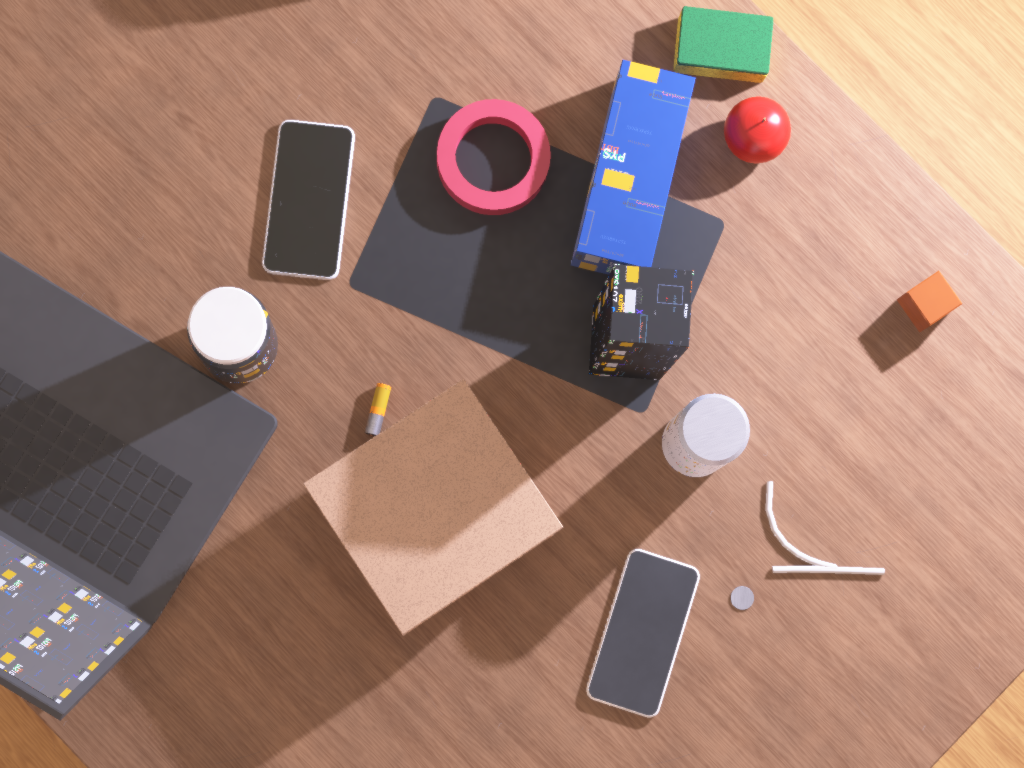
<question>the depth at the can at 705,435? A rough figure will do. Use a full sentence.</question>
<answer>From the viewpoint of this photo, the can at 705,435 is 6ft away.</answer>
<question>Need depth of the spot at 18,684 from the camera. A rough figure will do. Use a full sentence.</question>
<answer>The camera's distance to the spot at 18,684 comes out to 5ft.</answer>
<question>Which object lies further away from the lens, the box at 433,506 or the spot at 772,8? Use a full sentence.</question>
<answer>For the box at 433,506 versus the spot at 772,8, the deeper object is the spot at 772,8.</answer>
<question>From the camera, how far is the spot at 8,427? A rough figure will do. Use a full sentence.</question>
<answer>The range from the camera to the spot at 8,427 is 6ft.</answer>
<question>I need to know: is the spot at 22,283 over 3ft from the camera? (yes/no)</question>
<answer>Yes.</answer>
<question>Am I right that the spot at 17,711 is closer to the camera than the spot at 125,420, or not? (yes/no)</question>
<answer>No.</answer>
